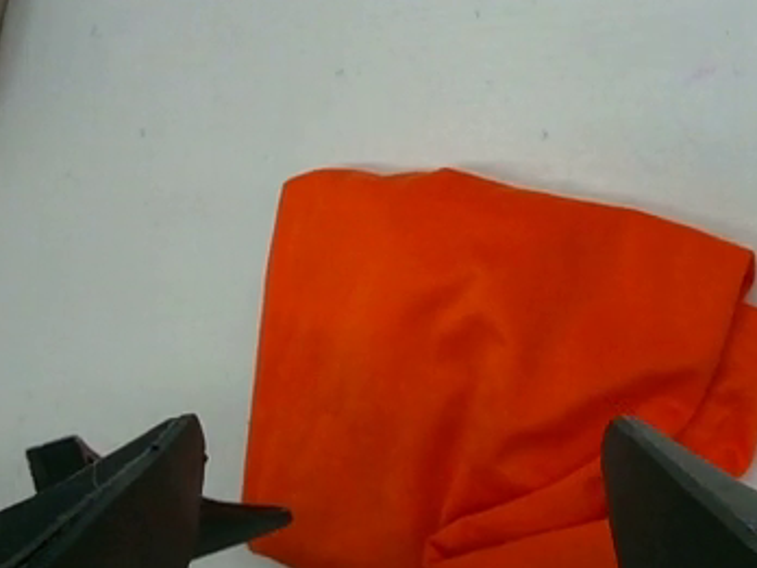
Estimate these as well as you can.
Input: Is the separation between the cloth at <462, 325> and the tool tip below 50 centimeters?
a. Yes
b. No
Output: a
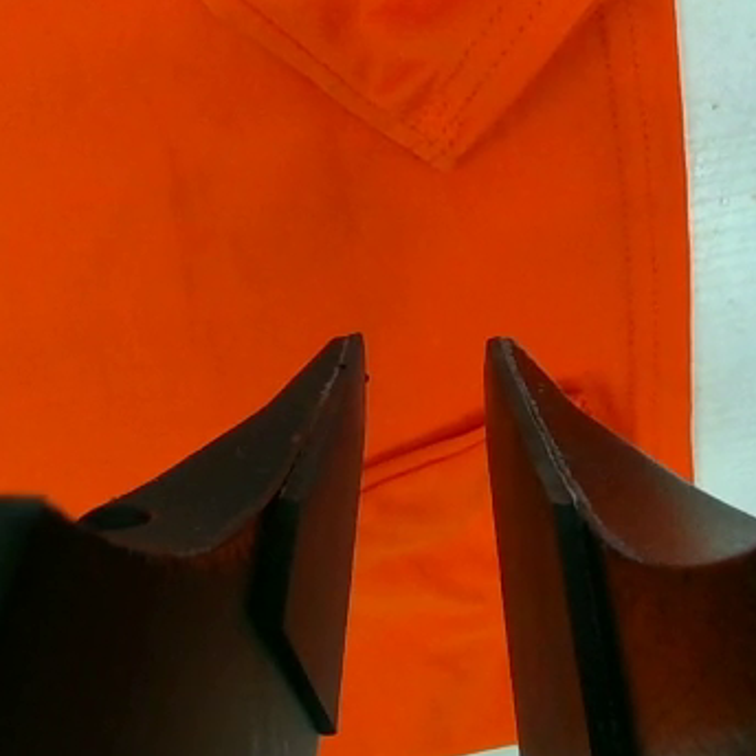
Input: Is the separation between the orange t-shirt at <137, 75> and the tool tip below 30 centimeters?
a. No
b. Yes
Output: b
